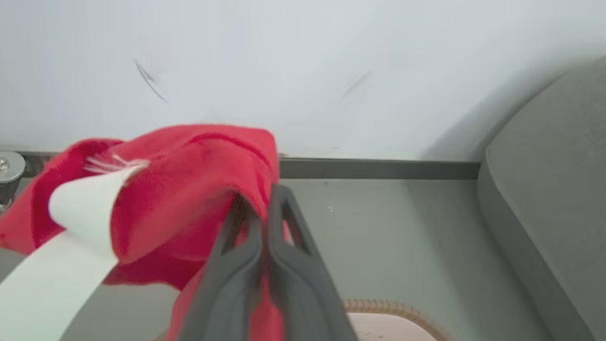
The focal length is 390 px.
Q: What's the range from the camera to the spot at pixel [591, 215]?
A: The spot at pixel [591, 215] sits about 0.483m away.
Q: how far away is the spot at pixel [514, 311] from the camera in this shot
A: I'd estimate 0.614m.
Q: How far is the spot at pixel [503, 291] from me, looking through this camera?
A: Around 0.630m.
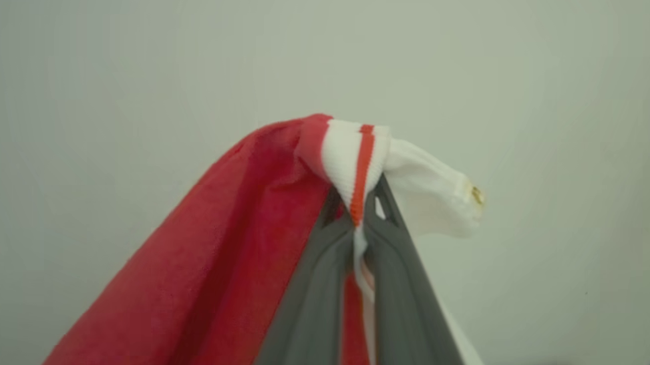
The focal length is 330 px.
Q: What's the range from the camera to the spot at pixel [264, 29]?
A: The spot at pixel [264, 29] sits about 0.289m away.
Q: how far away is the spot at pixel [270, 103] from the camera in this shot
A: I'd estimate 0.320m.
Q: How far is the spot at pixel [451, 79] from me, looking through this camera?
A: Around 0.342m.
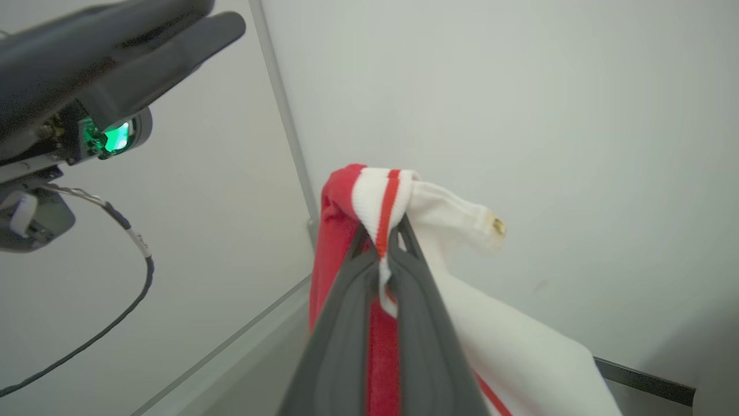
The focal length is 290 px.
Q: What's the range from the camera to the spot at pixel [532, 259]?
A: The spot at pixel [532, 259] sits about 0.527m away.
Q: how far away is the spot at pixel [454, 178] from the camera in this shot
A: I'd estimate 0.562m.
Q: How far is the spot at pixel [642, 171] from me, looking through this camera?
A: Around 0.378m.
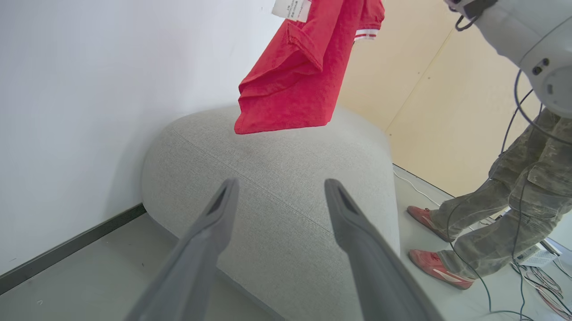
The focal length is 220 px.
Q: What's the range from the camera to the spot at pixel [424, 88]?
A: The spot at pixel [424, 88] sits about 1.570m away.
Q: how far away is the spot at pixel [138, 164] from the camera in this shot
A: I'd estimate 0.529m.
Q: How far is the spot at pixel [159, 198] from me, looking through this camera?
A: Around 0.459m.
